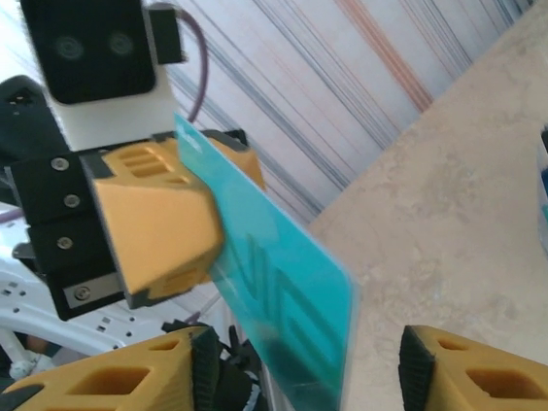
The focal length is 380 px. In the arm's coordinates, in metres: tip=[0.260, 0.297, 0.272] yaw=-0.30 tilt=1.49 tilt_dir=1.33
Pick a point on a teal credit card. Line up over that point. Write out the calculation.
Teal credit card: at (279, 295)
Spot straight below the gripper: (308, 343)
Offset right in the image: about 0.006 m, ignoring height (the point only appears left of the landing spot because of the viewpoint)
Offset up in the image: about 0.001 m
Image right, in the arm's axes = (cos(yaw), sin(yaw)) = (cos(-0.30), sin(-0.30)) = (0.955, -0.296)
Image up, in the arm's axes = (-sin(yaw), cos(yaw)) = (0.296, 0.955)
Move = offset right * image right + offset up * image up = 0.006 * (0.955, -0.296) + 0.001 * (0.296, 0.955) = (0.006, -0.001) m
Target = tip + move = (0.260, 0.297) + (0.006, -0.001) = (0.266, 0.296) m
Distance to move = sqrt(0.006^2 + (-0.001)^2) = 0.006 m
Lined up already (within 0.02 m)? 0.006 < 0.02, so yes
